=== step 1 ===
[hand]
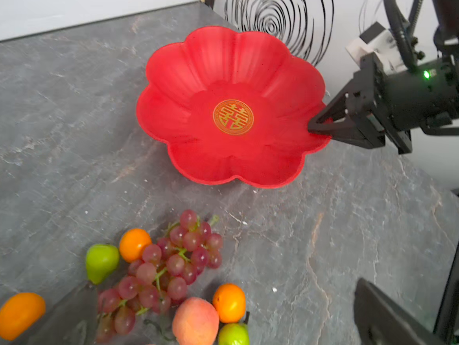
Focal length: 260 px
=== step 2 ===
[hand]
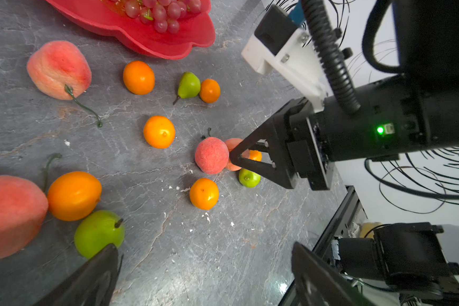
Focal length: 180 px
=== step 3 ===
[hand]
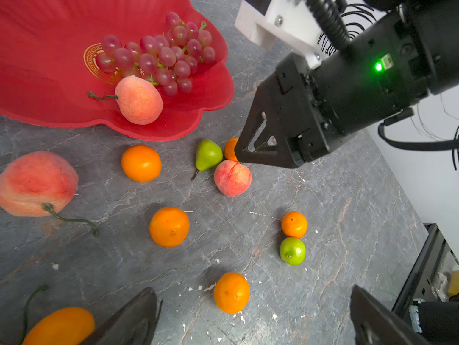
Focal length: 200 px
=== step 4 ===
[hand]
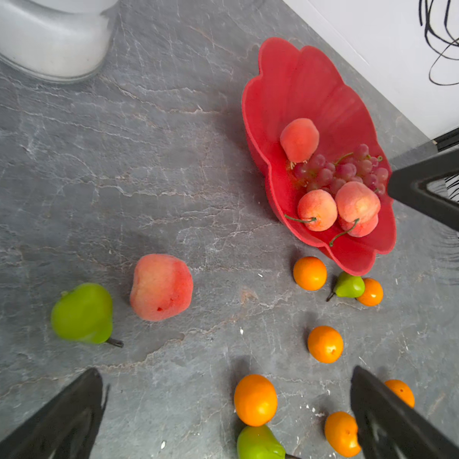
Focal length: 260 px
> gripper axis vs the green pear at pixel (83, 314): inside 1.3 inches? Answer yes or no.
no
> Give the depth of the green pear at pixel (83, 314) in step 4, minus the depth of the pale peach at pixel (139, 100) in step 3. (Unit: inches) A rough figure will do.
-2 inches
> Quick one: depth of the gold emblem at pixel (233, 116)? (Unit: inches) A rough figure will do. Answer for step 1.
15 inches
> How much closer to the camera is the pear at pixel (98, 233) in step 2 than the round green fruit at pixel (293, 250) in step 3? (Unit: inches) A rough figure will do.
4 inches
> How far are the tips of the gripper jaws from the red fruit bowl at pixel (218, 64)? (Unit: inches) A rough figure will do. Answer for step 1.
14 inches
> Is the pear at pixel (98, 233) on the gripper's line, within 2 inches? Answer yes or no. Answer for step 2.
no
